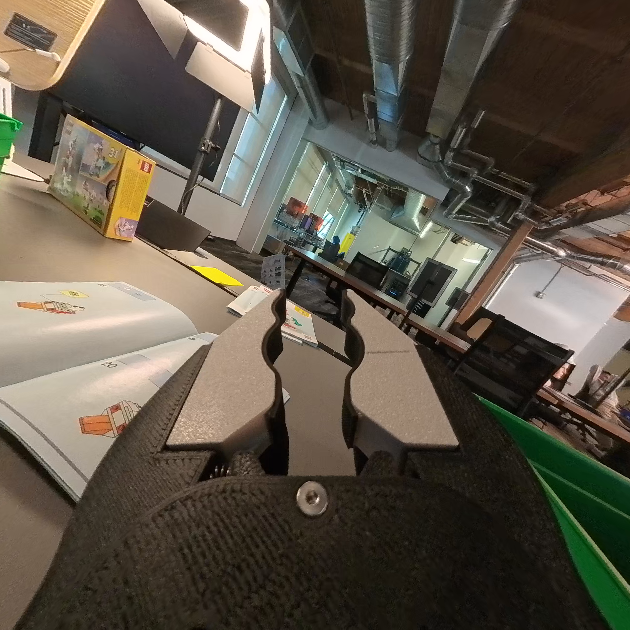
Input: Estimate depth: the yellow set box seen at 102,184. Give it in mm.
Output: 418 millimetres
Input: What is the distance between the camera and the booklet seen at 85,341 in mm?
Output: 199 millimetres
Input: Give the depth of the spot at pixel 327,473 relative to the camera. Give it in mm.
Output: 206 millimetres
Input: For this photo, is the spot at pixel 499,400 or the spot at pixel 615,417 closer to the camera?
Output: the spot at pixel 499,400
Input: Compute the norm of the vector from the yellow set box seen at 102,184 to the booklet seen at 85,341. Give it in mm.
Output: 354 millimetres
